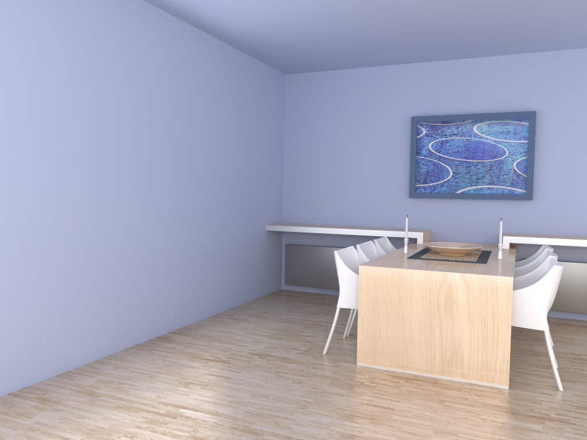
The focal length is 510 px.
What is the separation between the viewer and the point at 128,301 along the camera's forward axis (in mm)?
3923

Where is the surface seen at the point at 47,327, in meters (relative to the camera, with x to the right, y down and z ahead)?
(-1.57, 0.69, 3.25)

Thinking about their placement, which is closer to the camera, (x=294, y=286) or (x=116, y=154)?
(x=116, y=154)

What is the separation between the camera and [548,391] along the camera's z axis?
3211 millimetres

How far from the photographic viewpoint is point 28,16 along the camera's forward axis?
10.0 feet

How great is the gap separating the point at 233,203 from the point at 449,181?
2.34 m

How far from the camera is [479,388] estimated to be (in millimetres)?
3229

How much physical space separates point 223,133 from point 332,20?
1.51 m

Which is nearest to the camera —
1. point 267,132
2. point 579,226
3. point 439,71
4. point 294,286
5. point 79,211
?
point 79,211

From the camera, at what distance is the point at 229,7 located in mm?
4059

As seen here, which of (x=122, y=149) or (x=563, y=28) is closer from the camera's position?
(x=122, y=149)

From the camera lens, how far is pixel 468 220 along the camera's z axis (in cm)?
551

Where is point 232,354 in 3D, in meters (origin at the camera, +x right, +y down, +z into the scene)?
(-0.46, 1.01, 3.83)

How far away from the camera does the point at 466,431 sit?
104 inches

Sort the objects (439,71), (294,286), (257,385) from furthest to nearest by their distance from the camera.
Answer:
1. (294,286)
2. (439,71)
3. (257,385)

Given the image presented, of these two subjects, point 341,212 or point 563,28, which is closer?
point 563,28

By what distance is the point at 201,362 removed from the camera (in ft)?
11.9

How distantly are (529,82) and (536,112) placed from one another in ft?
1.02

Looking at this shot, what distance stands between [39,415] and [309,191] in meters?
4.09

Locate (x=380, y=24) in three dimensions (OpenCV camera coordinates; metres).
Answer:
(0.75, -1.70, 4.41)

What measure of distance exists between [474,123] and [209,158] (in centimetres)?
280

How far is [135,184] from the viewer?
395 centimetres

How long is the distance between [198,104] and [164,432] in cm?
301
